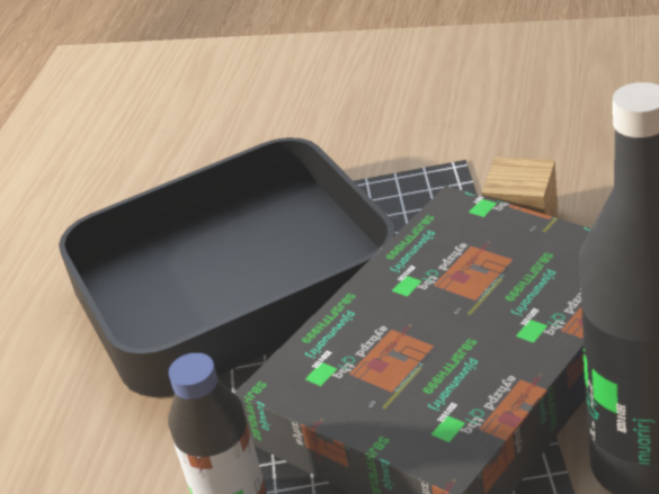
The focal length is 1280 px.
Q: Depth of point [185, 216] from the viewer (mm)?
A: 1207
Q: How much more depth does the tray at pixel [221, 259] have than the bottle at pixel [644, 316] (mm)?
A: 380
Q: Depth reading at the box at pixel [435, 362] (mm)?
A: 935
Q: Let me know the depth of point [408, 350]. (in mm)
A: 950
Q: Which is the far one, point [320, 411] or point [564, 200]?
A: point [564, 200]
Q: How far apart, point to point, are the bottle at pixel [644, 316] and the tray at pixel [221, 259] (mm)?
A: 476
